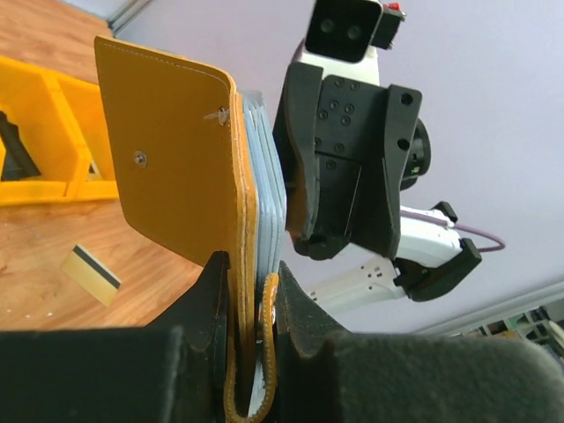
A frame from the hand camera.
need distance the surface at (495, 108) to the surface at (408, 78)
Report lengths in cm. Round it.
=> About 18 centimeters.
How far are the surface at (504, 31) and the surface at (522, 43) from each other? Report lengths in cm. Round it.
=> About 4 centimeters.
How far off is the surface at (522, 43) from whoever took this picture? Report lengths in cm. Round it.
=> About 74 centimeters.
